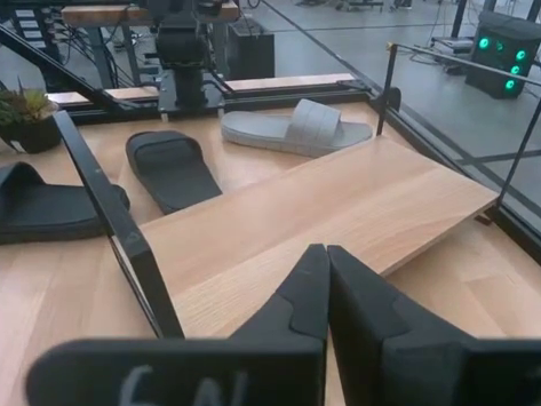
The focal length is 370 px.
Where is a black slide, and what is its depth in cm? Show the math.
Pixel: (4, 209)
Edges: (11, 165), (17, 243)
Span in the image = √((17 − 11)² + (243 − 165)²) = 78 px
True span ≈ 9.4 cm
Distance from the camera = focal length × true span ÷ span in the image = 370 × 9.4 ÷ 78 = 44.6 cm
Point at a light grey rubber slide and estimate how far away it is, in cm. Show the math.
Pixel: (309, 133)
Edges: (292, 152), (300, 101)
Span in the image = √((300 − 292)² + (152 − 101)²) = 52 px
True span ≈ 8.6 cm
Distance from the camera = focal length × true span ÷ span in the image = 370 × 8.6 ÷ 52 = 61.2 cm
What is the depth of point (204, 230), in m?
0.383
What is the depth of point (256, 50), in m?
2.542
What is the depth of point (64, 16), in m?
1.650
